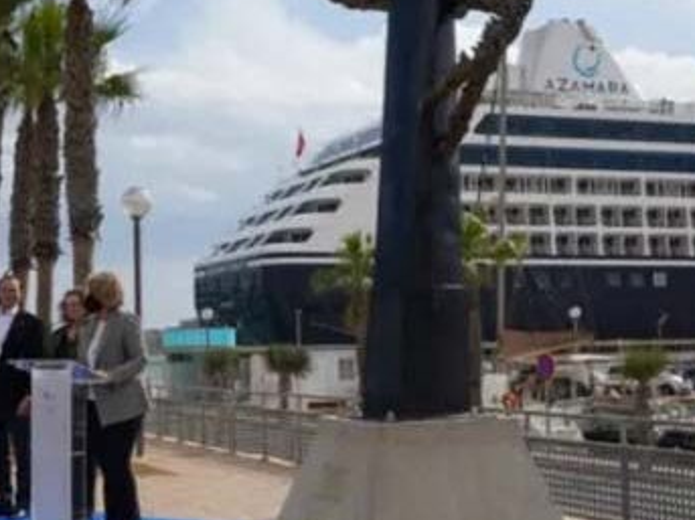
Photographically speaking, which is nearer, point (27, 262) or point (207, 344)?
point (27, 262)

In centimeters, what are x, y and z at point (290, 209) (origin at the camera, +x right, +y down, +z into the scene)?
(-220, -196, 4981)

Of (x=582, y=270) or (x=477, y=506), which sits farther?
(x=582, y=270)

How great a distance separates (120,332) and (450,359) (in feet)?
6.55

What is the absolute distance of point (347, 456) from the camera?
5214 mm

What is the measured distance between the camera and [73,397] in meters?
6.47

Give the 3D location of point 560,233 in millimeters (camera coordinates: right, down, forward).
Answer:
(8050, -1010, 50478)

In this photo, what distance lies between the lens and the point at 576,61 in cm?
5700

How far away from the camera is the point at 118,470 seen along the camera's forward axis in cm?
660

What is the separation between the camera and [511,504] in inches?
203

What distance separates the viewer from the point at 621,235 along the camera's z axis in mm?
51797

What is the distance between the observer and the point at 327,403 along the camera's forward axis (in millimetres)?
24412

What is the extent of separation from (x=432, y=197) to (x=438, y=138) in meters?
0.26

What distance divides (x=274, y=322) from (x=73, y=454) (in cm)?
4081

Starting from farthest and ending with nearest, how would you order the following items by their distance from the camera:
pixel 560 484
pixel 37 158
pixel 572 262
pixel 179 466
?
pixel 572 262 → pixel 37 158 → pixel 179 466 → pixel 560 484

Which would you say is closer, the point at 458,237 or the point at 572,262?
the point at 458,237

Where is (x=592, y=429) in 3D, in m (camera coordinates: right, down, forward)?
(3.11, 2.18, 16.99)

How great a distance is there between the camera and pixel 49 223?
17.5 metres

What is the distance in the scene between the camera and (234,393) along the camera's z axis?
1738 centimetres

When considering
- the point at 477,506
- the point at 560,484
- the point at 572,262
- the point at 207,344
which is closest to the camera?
the point at 477,506

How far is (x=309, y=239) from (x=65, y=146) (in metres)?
31.6

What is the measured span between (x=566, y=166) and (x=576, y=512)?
42397mm

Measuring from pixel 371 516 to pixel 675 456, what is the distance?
483cm
